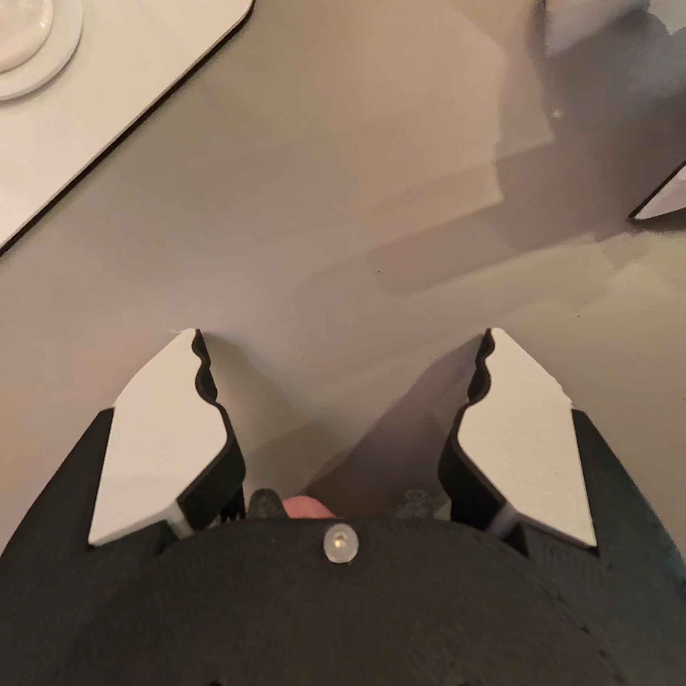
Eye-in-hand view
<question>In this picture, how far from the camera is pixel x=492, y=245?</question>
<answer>14.0 centimeters</answer>
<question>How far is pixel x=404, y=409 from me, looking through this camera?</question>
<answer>13.3 centimeters</answer>
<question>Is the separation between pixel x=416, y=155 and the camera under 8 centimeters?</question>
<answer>nope</answer>
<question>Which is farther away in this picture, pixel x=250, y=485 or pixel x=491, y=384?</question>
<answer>pixel x=250, y=485</answer>
